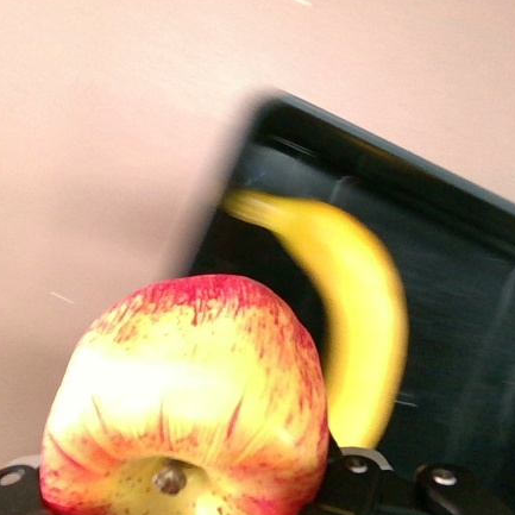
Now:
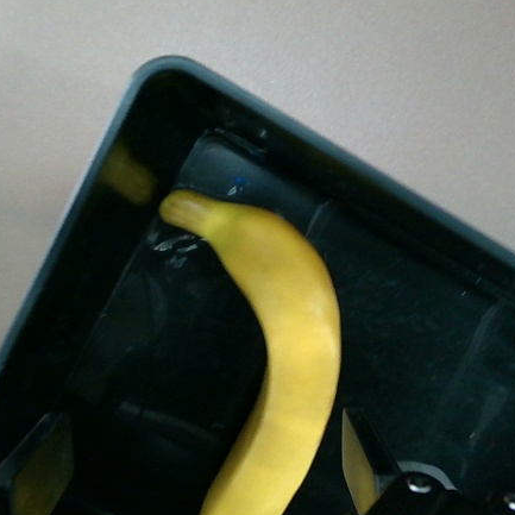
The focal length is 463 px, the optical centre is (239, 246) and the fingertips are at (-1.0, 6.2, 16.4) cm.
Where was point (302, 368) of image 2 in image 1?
[373, 333]
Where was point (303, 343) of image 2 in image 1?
[372, 312]
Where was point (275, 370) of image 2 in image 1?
[349, 336]
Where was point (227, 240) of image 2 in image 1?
[298, 232]
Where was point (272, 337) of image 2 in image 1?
[344, 309]
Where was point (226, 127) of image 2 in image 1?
[282, 134]
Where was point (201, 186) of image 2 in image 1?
[262, 185]
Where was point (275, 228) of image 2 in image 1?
[337, 218]
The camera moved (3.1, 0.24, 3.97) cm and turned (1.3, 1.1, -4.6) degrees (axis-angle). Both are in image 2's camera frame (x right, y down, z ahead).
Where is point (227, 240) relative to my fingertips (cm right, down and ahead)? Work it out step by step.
In image 1: (298, 232)
Lens distortion: small
Corrected for the turn = (298, 232) rotated by (-1.3, -1.1, 4.6) degrees = (289, 247)
Parallax in x = 289 - 227 = 62 px
Pixels from centre = 289 - 239 = 50 px
Depth = (focal length × move right - pixels from centre × move ahead) / parallax = (463 × 3.1 - 50 × 3.97) / 62 = (1435.3 - 198.5) / 62 = 1236.8 / 62 = 19.9 cm
Right of the camera = (x - centre x) × depth / focal length = (227 - 239) × 19.9 / 463 = -0.5 cm
Down from the camera = (y - centre y) × depth / focal length = (240 - 246) × 19.9 / 463 = -0.3 cm
Offset = (right, down, depth) - fingertips = (-0.5, -0.3, 19.9) - (-1.0, 6.2, 16.4) = (0.5, -6.5, 3.5) cm
If I closed now, would that point be between the fingertips? no
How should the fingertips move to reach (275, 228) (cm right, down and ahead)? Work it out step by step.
In image 1: (337, 218)
Lens distortion: small
Corrected for the turn = (337, 218) rotated by (-1.3, -1.1, 4.6) degrees = (329, 236)
Parallax in x = 329 - 275 = 54 px
Pixels from centre = 329 - 239 = 90 px
Depth = (focal length × move right - pixels from centre × move ahead) / parallax = (463 × 3.1 - 90 × 3.97) / 54 = (1435.3 - 357.3) / 54 = 1078 / 54 = 20.0 cm
Right of the camera = (x - centre x) × depth / focal length = (275 - 239) × 20.0 / 463 = 1.6 cm
Down from the camera = (y - centre y) × depth / focal length = (228 - 246) × 20.0 / 463 = -0.8 cm
Offset = (right, down, depth) - fingertips = (1.6, -0.8, 20.0) - (-1.0, 6.2, 16.4) = (2.6, -7.0, 3.6) cm
If I closed now, would that point be between the fingertips? no
